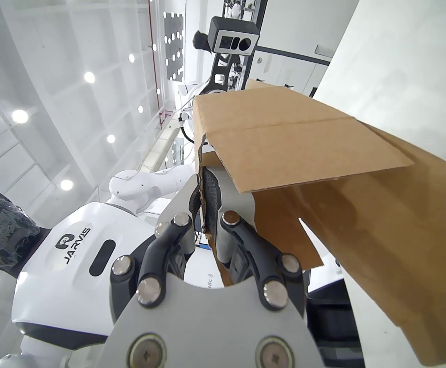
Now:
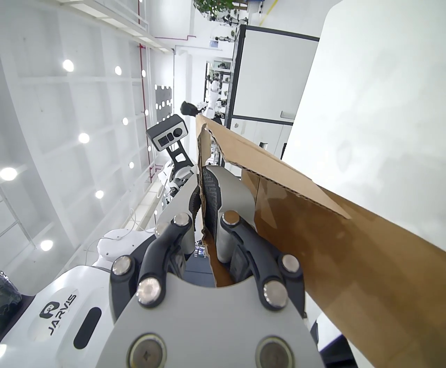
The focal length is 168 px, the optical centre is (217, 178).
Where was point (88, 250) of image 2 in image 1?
[105, 190]
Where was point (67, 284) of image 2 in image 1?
[82, 218]
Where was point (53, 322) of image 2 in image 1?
[68, 252]
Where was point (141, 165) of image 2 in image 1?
[150, 109]
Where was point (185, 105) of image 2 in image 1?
[199, 35]
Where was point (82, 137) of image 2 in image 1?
[88, 76]
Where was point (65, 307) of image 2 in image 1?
[80, 239]
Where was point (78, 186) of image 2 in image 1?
[90, 130]
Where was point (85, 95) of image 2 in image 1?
[87, 26]
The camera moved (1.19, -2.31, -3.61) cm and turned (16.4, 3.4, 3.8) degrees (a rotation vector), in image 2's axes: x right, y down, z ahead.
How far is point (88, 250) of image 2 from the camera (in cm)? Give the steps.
Match in image 1: (105, 190)
Lens distortion: small
With the camera's turn undone = (105, 190) rotated by (-16.4, -3.4, -3.8) degrees = (84, 251)
Parallax in x = 84 - 88 = -4 px, too small to triangulate
Depth ≈ 387.4 cm
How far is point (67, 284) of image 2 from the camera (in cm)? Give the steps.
Match in image 1: (82, 218)
Lens distortion: too large to triangulate
Depth ≈ 32.8 cm
